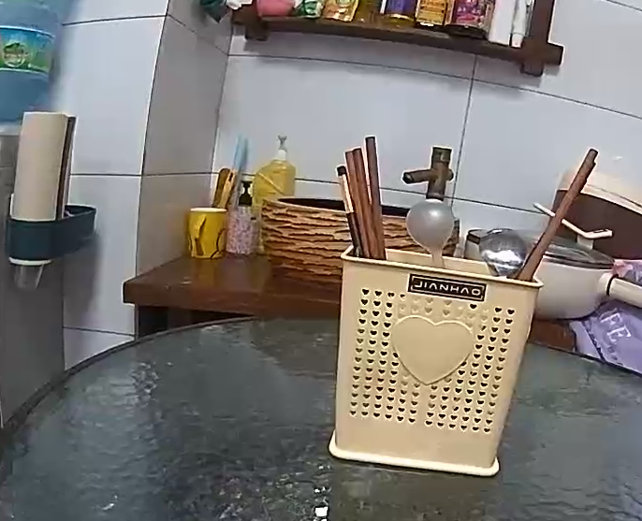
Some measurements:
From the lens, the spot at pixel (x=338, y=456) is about forty-three centimetres away.
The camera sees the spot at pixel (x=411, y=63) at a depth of one hundred thirty-three centimetres.
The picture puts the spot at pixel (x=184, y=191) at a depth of one hundred twenty-four centimetres.
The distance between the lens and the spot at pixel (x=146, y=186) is one hundred five centimetres.
